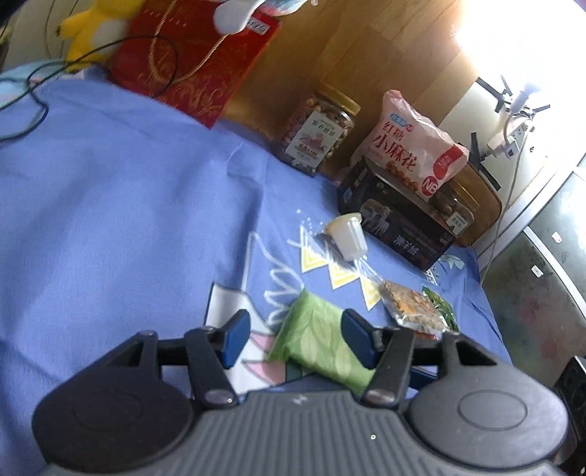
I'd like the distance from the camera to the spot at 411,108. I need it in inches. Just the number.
17.7
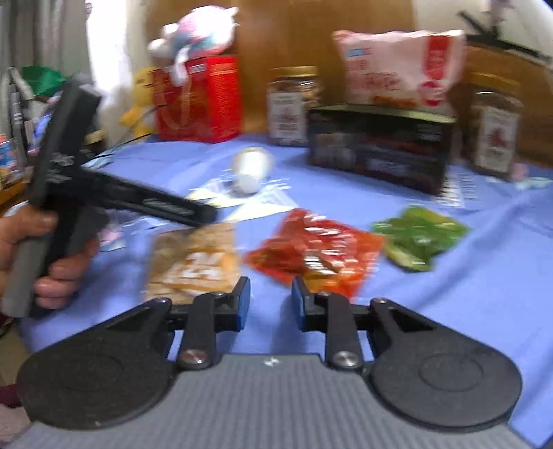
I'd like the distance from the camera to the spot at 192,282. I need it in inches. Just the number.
6.7
